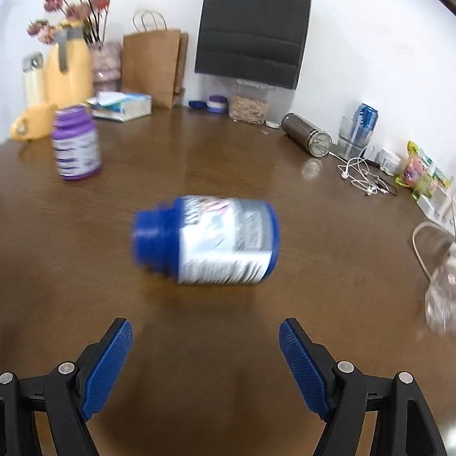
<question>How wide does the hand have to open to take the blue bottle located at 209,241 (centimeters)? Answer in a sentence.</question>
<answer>The estimated width of the blue bottle located at 209,241 is 6 centimeters.</answer>
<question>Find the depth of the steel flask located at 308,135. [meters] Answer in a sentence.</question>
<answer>The steel flask located at 308,135 lies at roughly 0.41 meters from the camera.</answer>
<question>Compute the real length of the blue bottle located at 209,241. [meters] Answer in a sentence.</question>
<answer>At full length, the blue bottle located at 209,241 measures close to 0.10 meters.</answer>
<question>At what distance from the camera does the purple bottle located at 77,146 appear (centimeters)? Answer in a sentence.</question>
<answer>From the viewpoint of this photo, the purple bottle located at 77,146 is 24 centimeters away.</answer>
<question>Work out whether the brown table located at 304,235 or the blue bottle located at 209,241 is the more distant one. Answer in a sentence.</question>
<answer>Of the brown table located at 304,235 and the blue bottle located at 209,241, the one with the larger depth is the brown table.</answer>
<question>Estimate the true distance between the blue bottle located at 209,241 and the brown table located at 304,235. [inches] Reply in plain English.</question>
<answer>Straight-line distance, the blue bottle located at 209,241 to the brown table located at 304,235: 6 inches.</answer>
